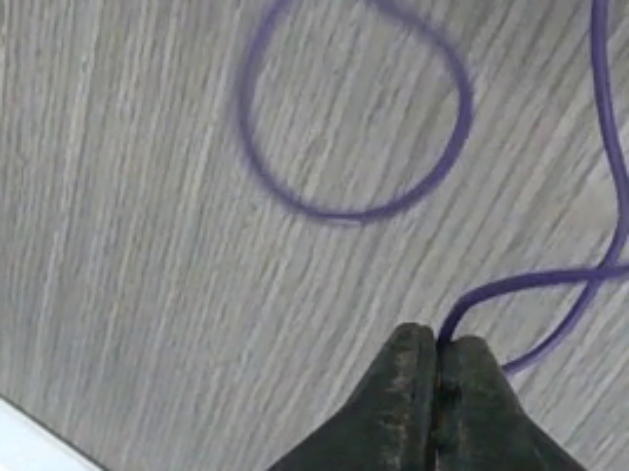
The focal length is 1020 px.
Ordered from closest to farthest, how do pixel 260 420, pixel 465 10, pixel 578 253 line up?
pixel 465 10 < pixel 578 253 < pixel 260 420

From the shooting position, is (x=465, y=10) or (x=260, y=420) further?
(x=260, y=420)

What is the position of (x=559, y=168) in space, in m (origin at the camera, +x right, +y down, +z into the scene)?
(0.046, -0.013, 0.187)

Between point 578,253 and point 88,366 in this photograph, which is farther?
point 88,366

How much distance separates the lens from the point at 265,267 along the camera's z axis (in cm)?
23.7

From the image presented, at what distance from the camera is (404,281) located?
0.727ft

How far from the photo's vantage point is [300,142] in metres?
0.211

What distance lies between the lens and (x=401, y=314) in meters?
0.228

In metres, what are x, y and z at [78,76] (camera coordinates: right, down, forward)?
(-0.049, -0.034, 0.226)

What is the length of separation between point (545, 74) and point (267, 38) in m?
0.055

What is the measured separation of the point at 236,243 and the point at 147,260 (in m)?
0.028

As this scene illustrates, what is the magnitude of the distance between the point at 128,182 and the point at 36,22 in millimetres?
40

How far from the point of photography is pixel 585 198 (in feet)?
0.619

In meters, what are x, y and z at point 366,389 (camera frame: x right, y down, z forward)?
(0.006, 0.017, 0.115)

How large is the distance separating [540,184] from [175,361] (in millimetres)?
122

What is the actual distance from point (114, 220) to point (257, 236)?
0.127 ft

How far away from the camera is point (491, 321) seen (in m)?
0.218

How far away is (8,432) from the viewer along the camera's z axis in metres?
0.315

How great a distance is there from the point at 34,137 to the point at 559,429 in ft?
0.453

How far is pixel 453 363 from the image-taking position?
12.3 cm

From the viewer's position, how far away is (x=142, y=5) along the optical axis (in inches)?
8.16

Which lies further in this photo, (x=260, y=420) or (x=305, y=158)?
(x=260, y=420)

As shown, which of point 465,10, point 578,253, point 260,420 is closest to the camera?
point 465,10
